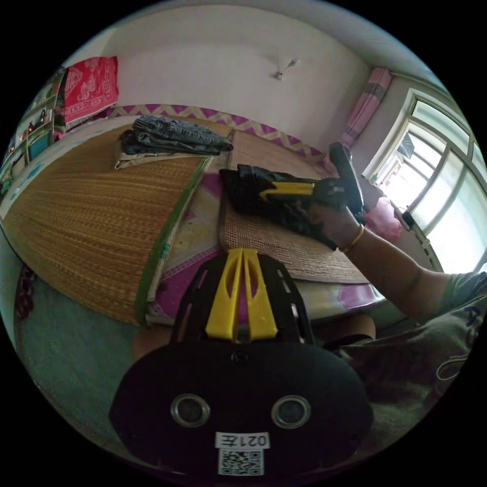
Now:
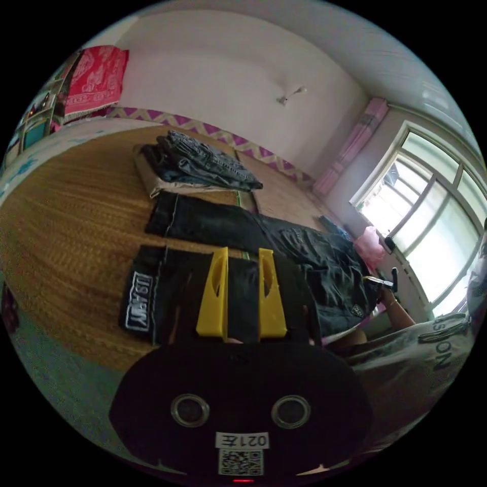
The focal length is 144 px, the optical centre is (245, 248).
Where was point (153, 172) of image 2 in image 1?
[122, 149]
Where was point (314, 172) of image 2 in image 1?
[323, 146]
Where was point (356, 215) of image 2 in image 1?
[370, 188]
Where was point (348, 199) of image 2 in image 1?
[360, 171]
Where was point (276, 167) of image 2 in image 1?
[281, 143]
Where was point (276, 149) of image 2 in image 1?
[278, 125]
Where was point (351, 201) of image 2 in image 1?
[364, 173]
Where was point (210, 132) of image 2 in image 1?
[208, 116]
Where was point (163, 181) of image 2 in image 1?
[126, 154]
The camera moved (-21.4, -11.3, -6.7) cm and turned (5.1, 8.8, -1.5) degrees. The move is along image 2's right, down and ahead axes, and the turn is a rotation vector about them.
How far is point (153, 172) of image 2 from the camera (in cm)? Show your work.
Match in image 1: (122, 149)
Lens distortion: too large to triangulate
Depth ≈ 36.1 cm
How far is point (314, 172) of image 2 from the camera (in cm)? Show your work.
Match in image 1: (323, 146)
Lens distortion: too large to triangulate
Depth ≈ 226.3 cm
